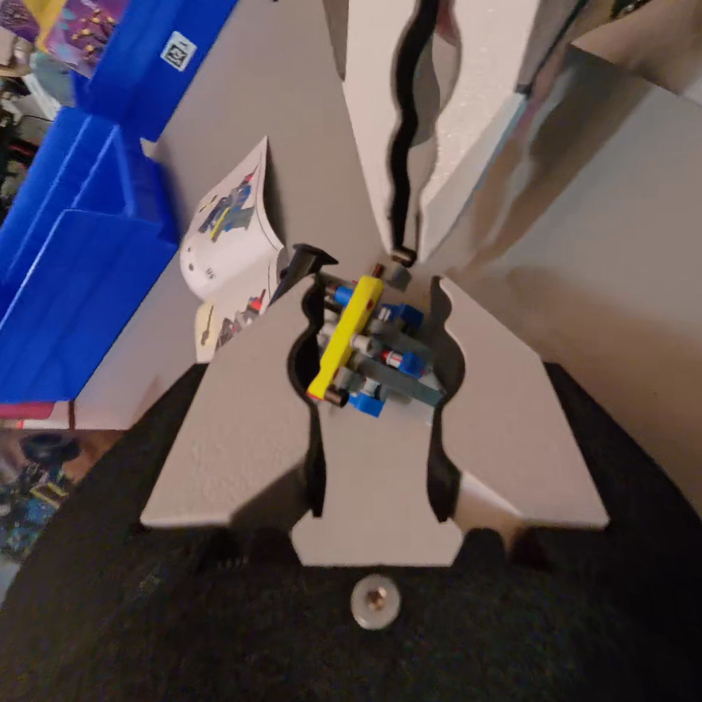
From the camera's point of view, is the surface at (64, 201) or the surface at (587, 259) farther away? For the surface at (587, 259) versus the surface at (64, 201), the deeper object is the surface at (64, 201).
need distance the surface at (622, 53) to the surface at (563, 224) Going straight from the surface at (622, 53) to the surface at (563, 224) covers 13.4cm.
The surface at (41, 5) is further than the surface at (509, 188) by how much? Behind the surface at (509, 188), at a greater camera distance, sits the surface at (41, 5), by 29.4cm.
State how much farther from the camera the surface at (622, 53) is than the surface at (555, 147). Relative to the surface at (555, 147), the surface at (622, 53) is further back by 2.9cm.
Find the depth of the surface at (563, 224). The surface at (563, 224) sits 17.5cm from the camera.
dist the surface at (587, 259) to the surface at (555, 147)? Taking depth into account, the surface at (587, 259) and the surface at (555, 147) are 6.1cm apart.
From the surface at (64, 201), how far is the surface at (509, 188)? Straight-line distance, the surface at (64, 201) to the surface at (509, 188): 56.6cm.
